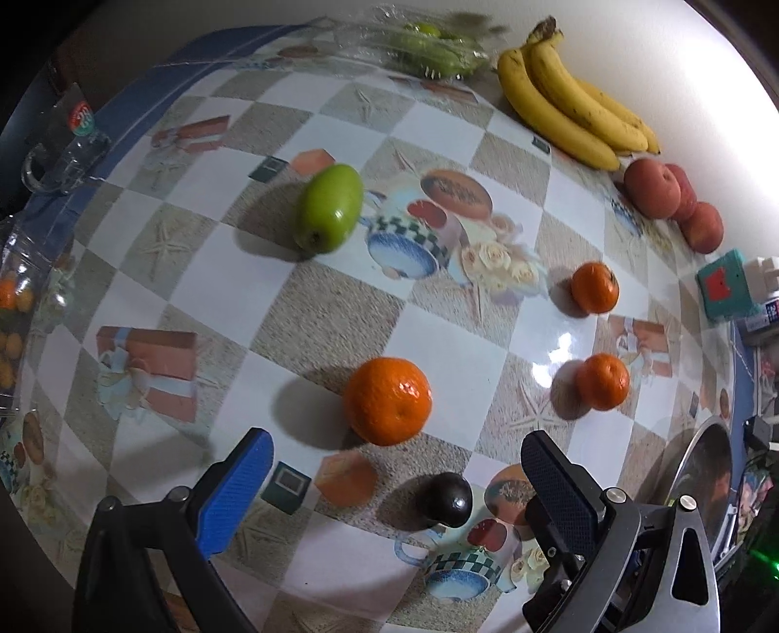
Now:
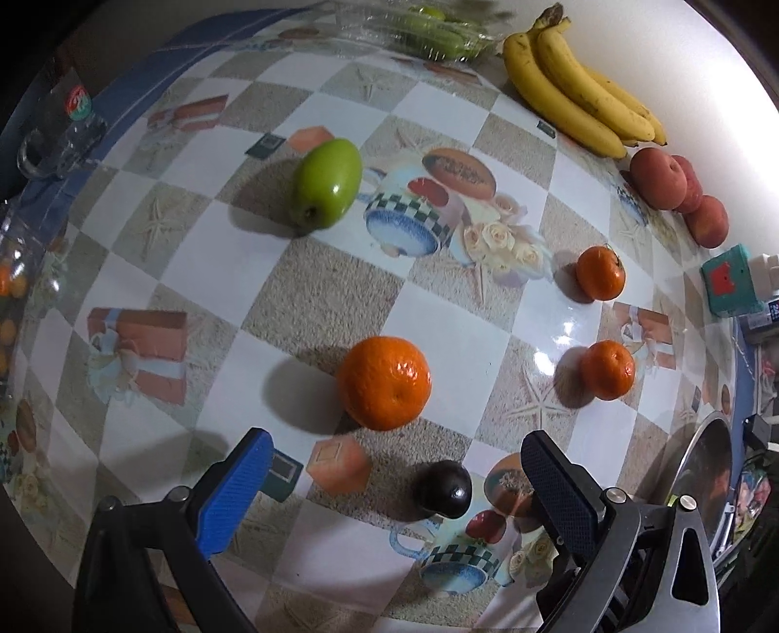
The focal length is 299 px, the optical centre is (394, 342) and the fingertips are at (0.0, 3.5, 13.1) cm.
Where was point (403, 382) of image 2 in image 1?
[405, 401]
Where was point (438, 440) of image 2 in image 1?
[440, 453]
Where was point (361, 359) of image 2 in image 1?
[366, 380]
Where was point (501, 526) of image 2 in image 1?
[502, 534]
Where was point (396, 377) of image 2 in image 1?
[398, 396]
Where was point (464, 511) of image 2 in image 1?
[465, 520]
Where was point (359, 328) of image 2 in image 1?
[362, 349]
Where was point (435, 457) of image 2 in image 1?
[437, 469]
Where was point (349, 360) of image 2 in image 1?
[354, 380]
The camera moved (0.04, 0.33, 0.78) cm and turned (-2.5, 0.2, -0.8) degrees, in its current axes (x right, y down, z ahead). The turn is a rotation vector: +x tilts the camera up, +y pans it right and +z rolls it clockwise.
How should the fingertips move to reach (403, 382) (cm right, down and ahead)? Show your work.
Same point in image 1: (405, 401)
Lens distortion: small
With the camera's turn undone = (405, 401) rotated by (2.5, -0.2, 0.8) degrees = (403, 388)
Shift in y = 388 - 382 = 6 px, too small to triangulate
Depth by eye: about 11.4 cm
Right of the camera = (x - centre x) * depth / focal length = (403 - 394) * 11.4 / 299 = 0.3 cm
Down from the camera = (y - centre y) * depth / focal length = (382 - 342) * 11.4 / 299 = 1.5 cm
Offset = (right, down, depth) - fingertips = (0.3, 1.5, 11.4) - (0.0, 3.5, 13.1) = (0.3, -2.0, -1.7) cm
Between the fingers? no
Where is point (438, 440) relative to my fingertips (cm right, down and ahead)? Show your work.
Same point in image 1: (440, 453)
Lens distortion: small
With the camera's turn undone = (440, 453) rotated by (2.5, -0.2, 0.8) degrees = (437, 439)
Shift in x = 437 - 438 = -1 px, too small to triangulate
Depth by eye: about 14.5 cm
Right of the camera: about 2.3 cm
Down from the camera: about 5.0 cm
Offset = (right, down, depth) - fingertips = (2.3, 5.0, 14.5) - (0.0, 3.5, 13.1) = (2.3, 1.5, 1.4) cm
Between the fingers? maybe
